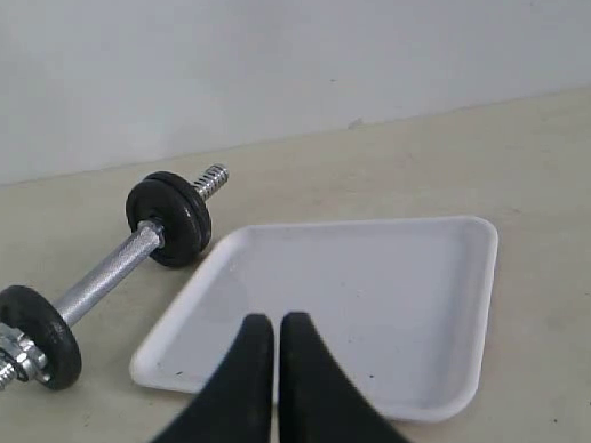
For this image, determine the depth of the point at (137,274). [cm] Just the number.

57.7

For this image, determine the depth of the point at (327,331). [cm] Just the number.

41.2

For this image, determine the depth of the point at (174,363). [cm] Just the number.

44.0

